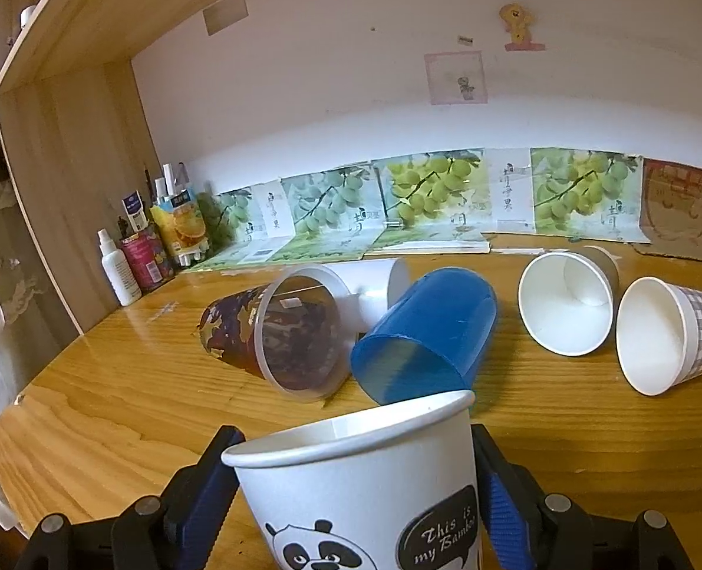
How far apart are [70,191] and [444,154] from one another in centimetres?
56.7

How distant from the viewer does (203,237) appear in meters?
0.60

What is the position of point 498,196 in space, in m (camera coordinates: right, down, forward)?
(0.191, -0.121, 0.441)

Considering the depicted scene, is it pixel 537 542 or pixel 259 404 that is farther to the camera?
pixel 259 404

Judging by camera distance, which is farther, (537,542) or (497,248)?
(497,248)

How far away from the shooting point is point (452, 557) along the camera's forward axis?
0.07m

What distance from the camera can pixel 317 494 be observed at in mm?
64

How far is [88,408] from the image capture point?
0.29 metres

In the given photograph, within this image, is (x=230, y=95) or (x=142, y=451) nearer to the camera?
(x=142, y=451)

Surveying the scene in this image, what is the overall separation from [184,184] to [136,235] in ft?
0.42

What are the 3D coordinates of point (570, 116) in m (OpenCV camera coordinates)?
(0.262, -0.216, 0.351)

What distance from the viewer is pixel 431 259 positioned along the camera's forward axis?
39.7 cm

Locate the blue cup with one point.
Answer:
[425,337]

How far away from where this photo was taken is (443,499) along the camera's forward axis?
68mm

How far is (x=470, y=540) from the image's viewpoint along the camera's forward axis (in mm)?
71

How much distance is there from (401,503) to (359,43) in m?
0.50

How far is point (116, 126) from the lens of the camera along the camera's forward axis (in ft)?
1.69

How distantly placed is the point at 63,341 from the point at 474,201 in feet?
2.29
